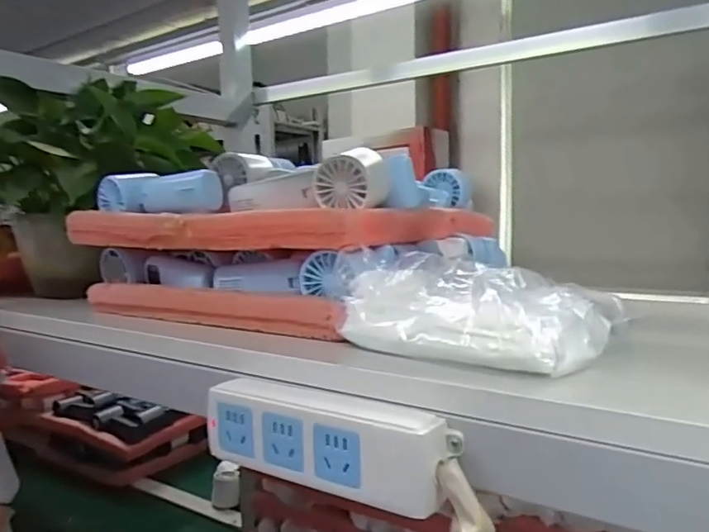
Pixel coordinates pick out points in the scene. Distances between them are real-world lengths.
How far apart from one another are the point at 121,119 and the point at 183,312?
0.997 feet

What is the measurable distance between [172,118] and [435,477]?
0.736 meters

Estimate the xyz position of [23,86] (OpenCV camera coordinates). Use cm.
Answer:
(-41.6, -22.6, 72.1)

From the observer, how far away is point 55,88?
2.404 ft

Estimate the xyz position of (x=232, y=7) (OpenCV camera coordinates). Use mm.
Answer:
(-221, -469, 1042)

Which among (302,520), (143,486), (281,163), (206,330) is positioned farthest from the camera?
(143,486)

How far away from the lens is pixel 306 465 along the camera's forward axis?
1.166 ft

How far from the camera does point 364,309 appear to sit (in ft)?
1.371

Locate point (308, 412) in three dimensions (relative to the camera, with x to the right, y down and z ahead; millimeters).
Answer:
(-28, 90, 353)

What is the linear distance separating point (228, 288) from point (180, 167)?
25.5cm

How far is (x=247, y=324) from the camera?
50.4 cm

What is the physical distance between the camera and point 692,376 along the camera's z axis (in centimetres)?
39.5

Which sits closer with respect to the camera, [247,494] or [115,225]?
[115,225]

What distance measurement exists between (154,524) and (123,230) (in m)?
0.985

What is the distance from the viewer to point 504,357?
13.23 inches

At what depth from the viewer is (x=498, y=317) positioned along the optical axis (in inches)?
13.98

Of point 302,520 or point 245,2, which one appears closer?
point 302,520

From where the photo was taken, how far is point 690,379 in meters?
0.390

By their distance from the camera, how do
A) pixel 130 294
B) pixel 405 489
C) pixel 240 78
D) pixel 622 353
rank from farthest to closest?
pixel 240 78, pixel 130 294, pixel 622 353, pixel 405 489

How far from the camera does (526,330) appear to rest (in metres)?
0.332

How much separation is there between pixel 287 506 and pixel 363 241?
63.7 cm

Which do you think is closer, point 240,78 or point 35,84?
point 35,84

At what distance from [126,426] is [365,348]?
1.146 metres
